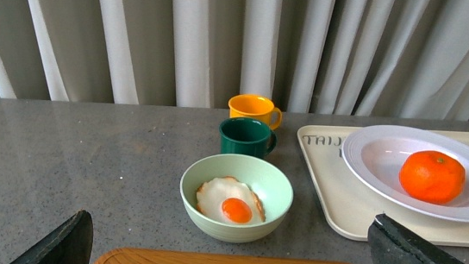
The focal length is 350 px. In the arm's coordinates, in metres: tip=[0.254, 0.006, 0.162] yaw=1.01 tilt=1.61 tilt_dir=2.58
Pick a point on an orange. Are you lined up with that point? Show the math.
Orange: pixel (432, 176)
Spot straight below the gripper: below the image
Error right in the image ≈ 0.294 m
Error up in the image ≈ 0.284 m
Image right, in the arm's axes = (cos(yaw), sin(yaw)) = (cos(1.01), sin(1.01)) = (0.532, 0.847)
Image up, in the arm's axes = (-sin(yaw), cos(yaw)) = (-0.847, 0.532)
Move = error right × image right + error up × image up = 0.294 × (0.532, 0.847) + 0.284 × (-0.847, 0.532) = (-0.084, 0.400) m
Goal = tip + move = (0.254, 0.006) + (-0.084, 0.400) = (0.170, 0.406) m
Length of the move = √((-0.084)² + 0.400²) = 0.409 m
Lined up (within 0.02 m)? 0.409 ≥ 0.02, so no
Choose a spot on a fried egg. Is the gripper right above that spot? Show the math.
Fried egg: pixel (227, 201)
Spot straight below the gripper: below the image
Error right in the image ≈ 0.035 m
Error up in the image ≈ 0.263 m
Image right, in the arm's axes = (cos(yaw), sin(yaw)) = (cos(1.01), sin(1.01)) = (0.532, 0.847)
Image up, in the arm's axes = (-sin(yaw), cos(yaw)) = (-0.847, 0.532)
Move = error right × image right + error up × image up = 0.035 × (0.532, 0.847) + 0.263 × (-0.847, 0.532) = (-0.204, 0.170) m
Goal = tip + move = (0.254, 0.006) + (-0.204, 0.170) = (0.050, 0.176) m
Length of the move = √((-0.204)² + 0.170²) = 0.266 m
Lined up (within 0.02 m)? 0.266 ≥ 0.02, so no
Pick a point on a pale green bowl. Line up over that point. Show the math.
Pale green bowl: pixel (265, 179)
Spot straight below the gripper: below the image
Error right in the image ≈ 0.085 m
Error up in the image ≈ 0.295 m
Image right, in the arm's axes = (cos(yaw), sin(yaw)) = (cos(1.01), sin(1.01)) = (0.532, 0.847)
Image up, in the arm's axes = (-sin(yaw), cos(yaw)) = (-0.847, 0.532)
Move = error right × image right + error up × image up = 0.085 × (0.532, 0.847) + 0.295 × (-0.847, 0.532) = (-0.205, 0.229) m
Goal = tip + move = (0.254, 0.006) + (-0.205, 0.229) = (0.049, 0.235) m
Length of the move = √((-0.205)² + 0.229²) = 0.307 m
Lined up before the move (within 0.02 m)? 0.307 ≥ 0.02, so no
